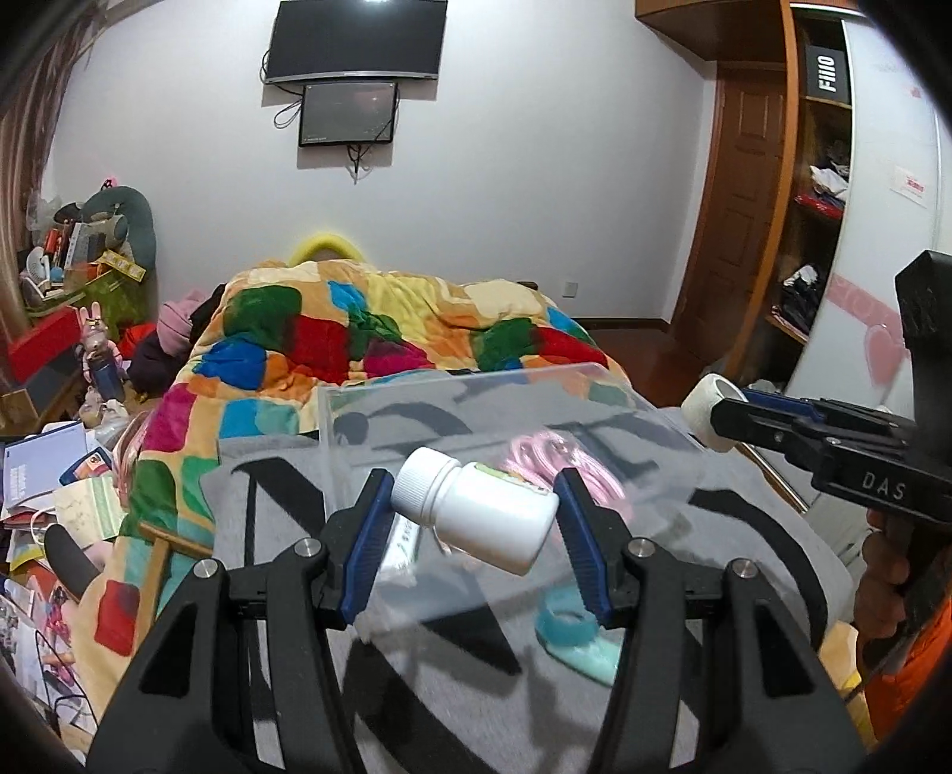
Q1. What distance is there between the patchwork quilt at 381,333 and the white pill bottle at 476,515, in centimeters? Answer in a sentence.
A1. The patchwork quilt at 381,333 and the white pill bottle at 476,515 sit about 70.8 centimeters from each other.

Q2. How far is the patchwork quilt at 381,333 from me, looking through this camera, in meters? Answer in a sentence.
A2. Relative to the camera, the patchwork quilt at 381,333 sits at a depth of 0.764 meters.

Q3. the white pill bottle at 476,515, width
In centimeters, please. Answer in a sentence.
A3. Edge to edge, the white pill bottle at 476,515 spans 2.8 centimeters.

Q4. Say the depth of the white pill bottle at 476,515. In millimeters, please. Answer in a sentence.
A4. The distance from the camera to the white pill bottle at 476,515 is 102 millimeters.

